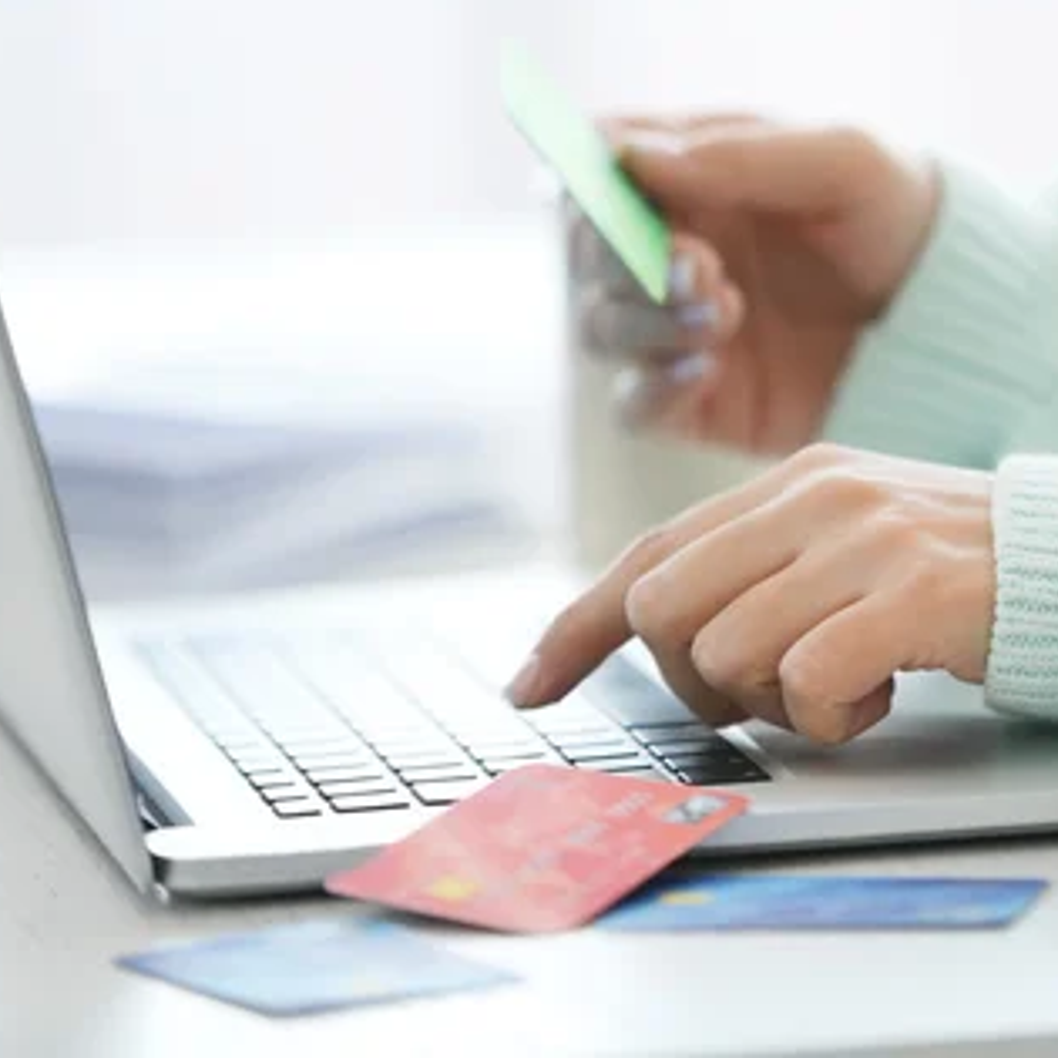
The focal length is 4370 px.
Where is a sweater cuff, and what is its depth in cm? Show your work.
Pixel: (955, 337)
Edges: (905, 455), (1012, 203)
Size in the image = √((1012 − 905)² + (455 − 203)²) = 274 px
Actual size ≈ 8.3 cm
Distance = focal length × actual size / size in the image = 4370 × 8.3 / 274 = 132.4 cm
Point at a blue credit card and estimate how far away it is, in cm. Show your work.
Pixel: (824, 901)
Edges: (599, 921), (1036, 898)
Size in the image = √((1036 − 599)² + (921 − 898)²) = 438 px
Actual size ≈ 8.6 cm
Distance = focal length × actual size / size in the image = 4370 × 8.6 / 438 = 85.8 cm
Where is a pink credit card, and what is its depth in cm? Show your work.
Pixel: (539, 848)
Edges: (327, 888), (743, 804)
Size in the image = √((743 − 327)² + (888 − 804)²) = 424 px
Actual size ≈ 8.6 cm
Distance = focal length × actual size / size in the image = 4370 × 8.6 / 424 = 88.6 cm
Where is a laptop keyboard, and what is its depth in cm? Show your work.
Pixel: (404, 723)
Edges: (149, 663), (767, 777)
Size in the image = √((767 − 149)² + (777 − 663)²) = 628 px
Actual size ≈ 14.4 cm
Distance = focal length × actual size / size in the image = 4370 × 14.4 / 628 = 100.2 cm
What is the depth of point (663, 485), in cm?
137.1
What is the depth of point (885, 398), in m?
1.327
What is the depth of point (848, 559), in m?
0.956
